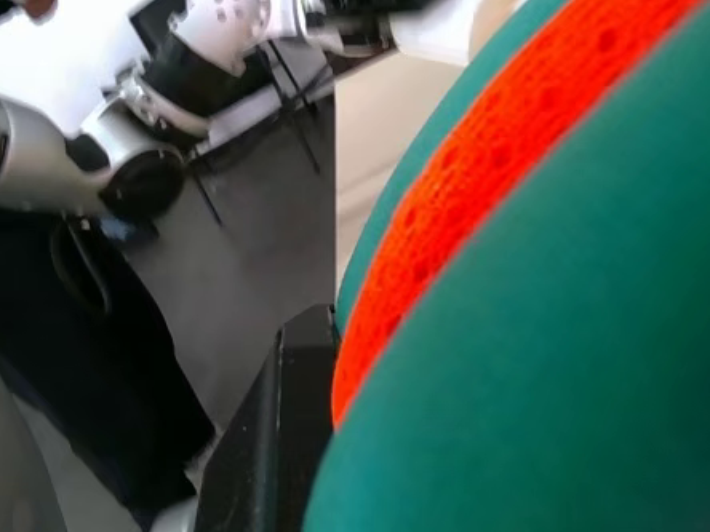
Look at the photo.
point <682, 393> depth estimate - 5 centimeters
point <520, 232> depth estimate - 5 centimeters
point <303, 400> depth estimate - 7 centimeters
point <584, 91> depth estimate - 5 centimeters
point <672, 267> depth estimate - 5 centimeters
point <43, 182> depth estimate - 37 centimeters
